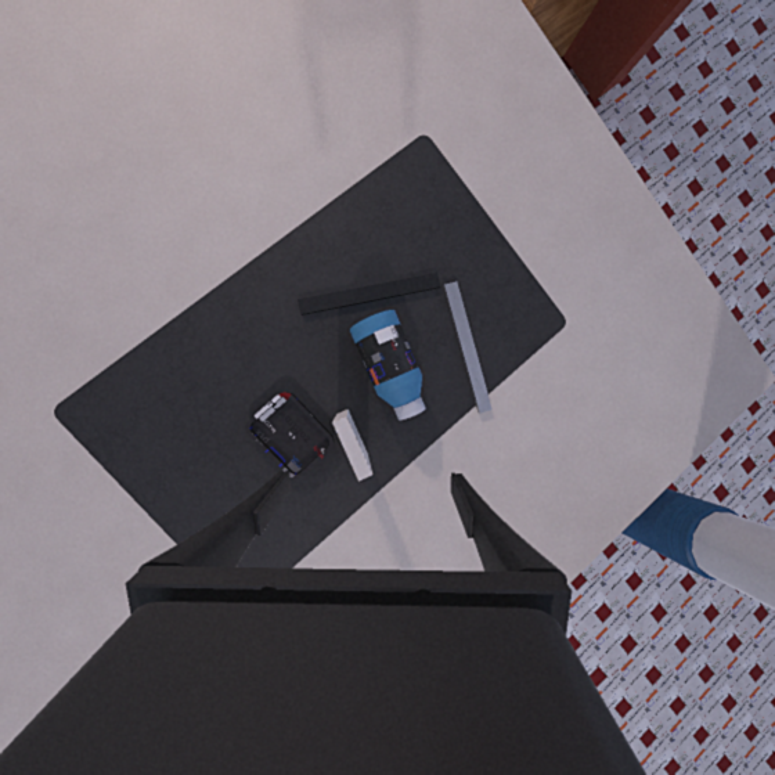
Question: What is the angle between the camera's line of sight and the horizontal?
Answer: 83 degrees

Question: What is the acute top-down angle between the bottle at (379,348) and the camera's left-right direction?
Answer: 67 degrees

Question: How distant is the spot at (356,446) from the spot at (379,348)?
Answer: 9 cm

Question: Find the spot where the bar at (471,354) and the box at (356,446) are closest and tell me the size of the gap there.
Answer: 13 cm

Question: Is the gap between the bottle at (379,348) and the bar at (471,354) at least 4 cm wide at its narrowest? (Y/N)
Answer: Y

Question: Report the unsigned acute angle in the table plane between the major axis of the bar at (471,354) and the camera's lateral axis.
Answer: 74 degrees

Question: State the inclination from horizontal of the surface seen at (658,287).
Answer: 0 degrees

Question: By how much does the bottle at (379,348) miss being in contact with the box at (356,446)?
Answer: 3 cm

